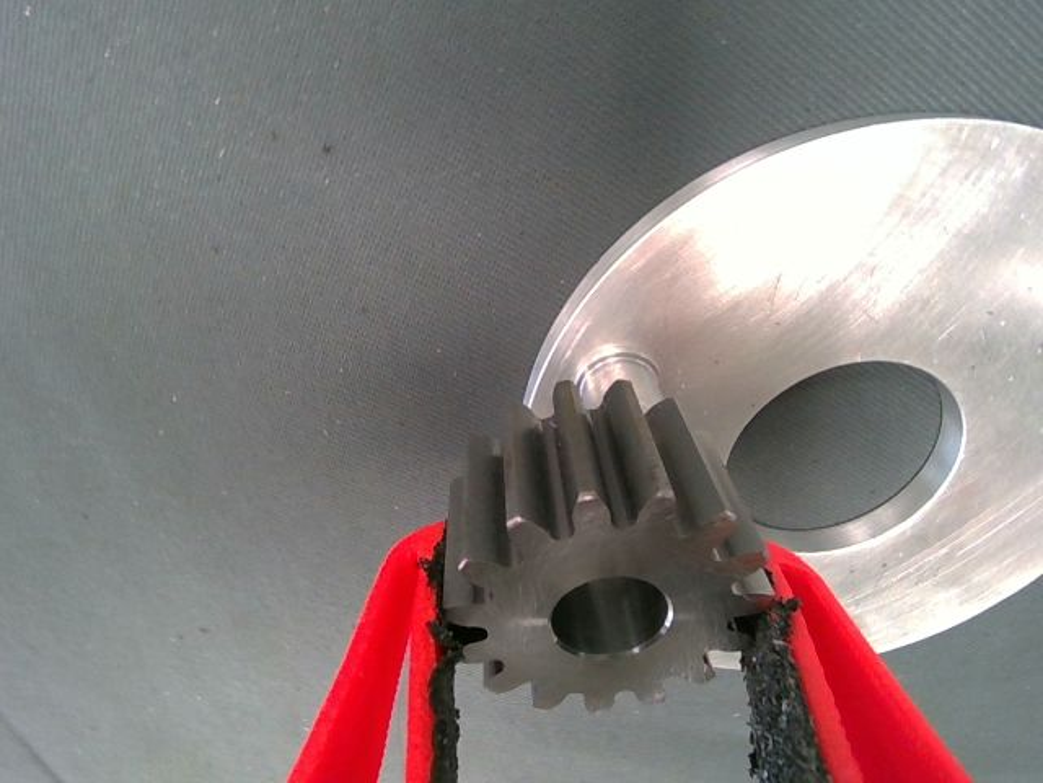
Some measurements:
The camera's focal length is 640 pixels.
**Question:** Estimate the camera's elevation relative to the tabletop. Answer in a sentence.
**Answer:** The camera is at 0.110 m.

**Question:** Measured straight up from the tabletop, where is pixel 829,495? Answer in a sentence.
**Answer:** Its height is 0.000 m.

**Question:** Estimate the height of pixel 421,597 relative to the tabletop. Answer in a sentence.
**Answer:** Its height is 0.055 m.

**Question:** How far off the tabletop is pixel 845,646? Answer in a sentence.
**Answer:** It's 0.065 m up.

